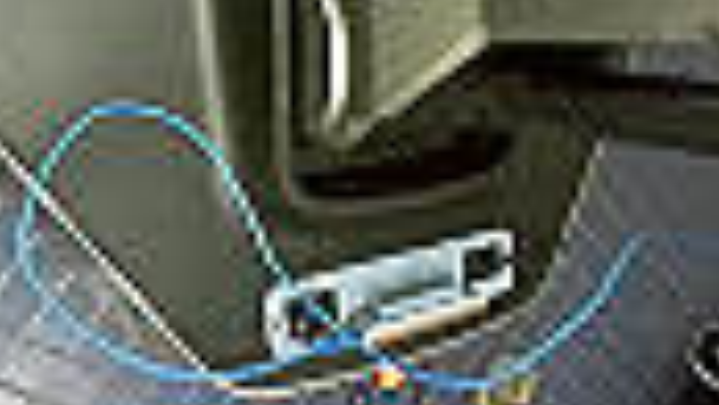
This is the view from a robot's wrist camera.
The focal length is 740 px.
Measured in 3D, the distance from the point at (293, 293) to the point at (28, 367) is 15.8 in.
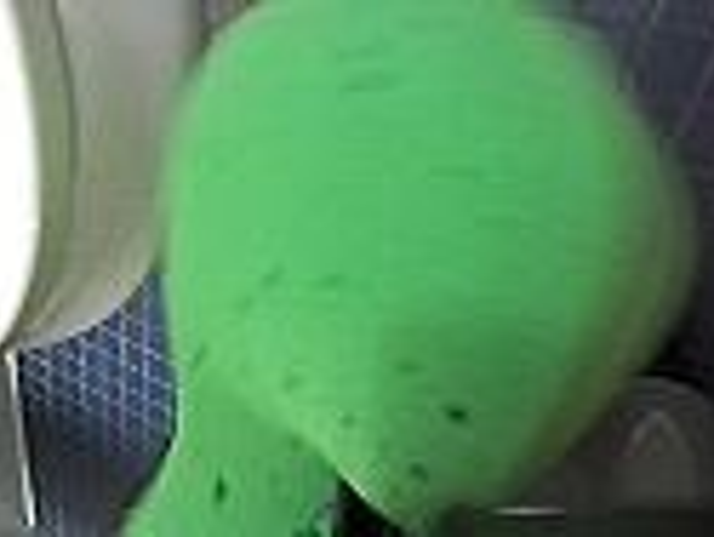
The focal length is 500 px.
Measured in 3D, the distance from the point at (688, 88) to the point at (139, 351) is 31.5 in.
